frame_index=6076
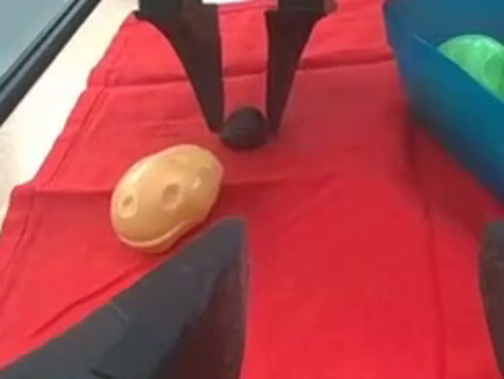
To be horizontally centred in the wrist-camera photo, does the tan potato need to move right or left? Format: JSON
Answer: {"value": "right"}
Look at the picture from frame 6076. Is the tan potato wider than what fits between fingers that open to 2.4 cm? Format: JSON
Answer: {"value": true}
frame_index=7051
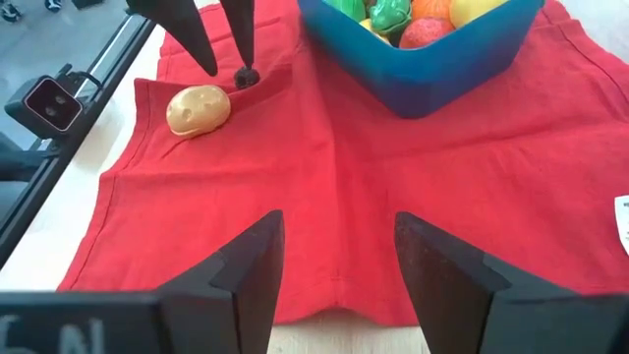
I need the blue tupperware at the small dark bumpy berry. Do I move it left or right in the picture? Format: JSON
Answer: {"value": "left"}
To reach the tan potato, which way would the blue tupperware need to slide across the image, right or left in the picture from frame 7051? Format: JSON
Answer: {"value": "left"}
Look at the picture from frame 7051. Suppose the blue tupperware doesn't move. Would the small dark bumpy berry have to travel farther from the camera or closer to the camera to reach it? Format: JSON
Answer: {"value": "closer"}
